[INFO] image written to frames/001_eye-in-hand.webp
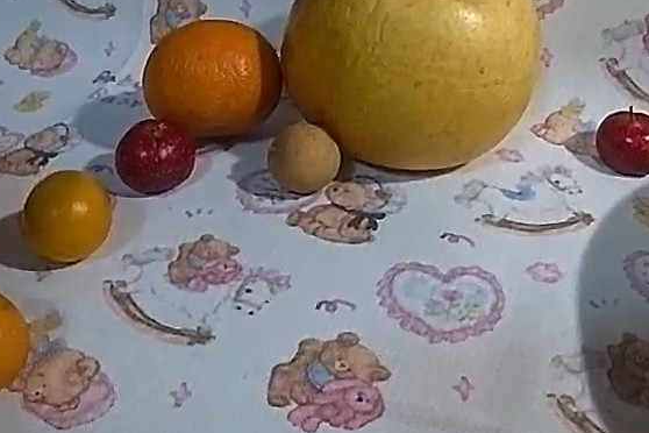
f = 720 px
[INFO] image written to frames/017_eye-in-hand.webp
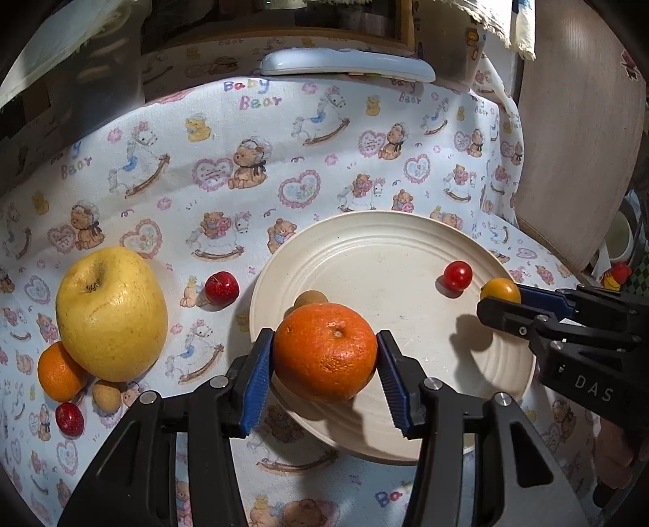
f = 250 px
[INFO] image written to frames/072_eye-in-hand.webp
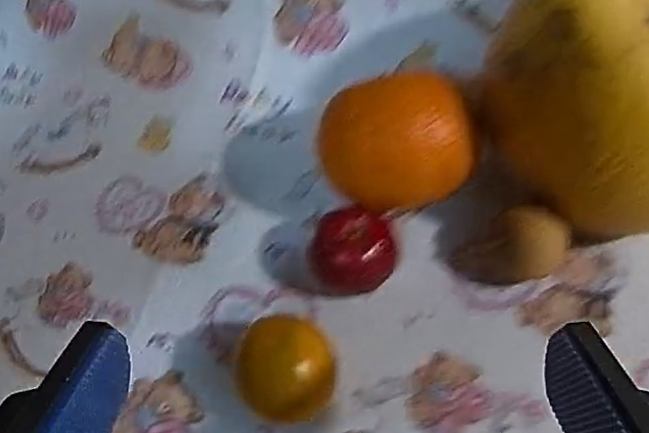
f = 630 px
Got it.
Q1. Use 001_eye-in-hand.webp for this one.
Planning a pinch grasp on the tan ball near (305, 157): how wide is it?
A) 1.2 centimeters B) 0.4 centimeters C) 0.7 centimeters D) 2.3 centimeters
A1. D

